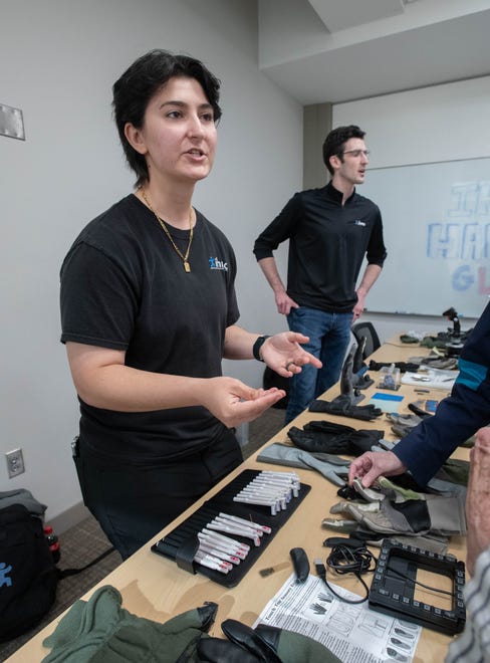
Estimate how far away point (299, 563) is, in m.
0.80
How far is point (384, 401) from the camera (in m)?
1.74
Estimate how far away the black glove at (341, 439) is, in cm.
128.2
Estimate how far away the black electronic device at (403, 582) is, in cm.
74.3
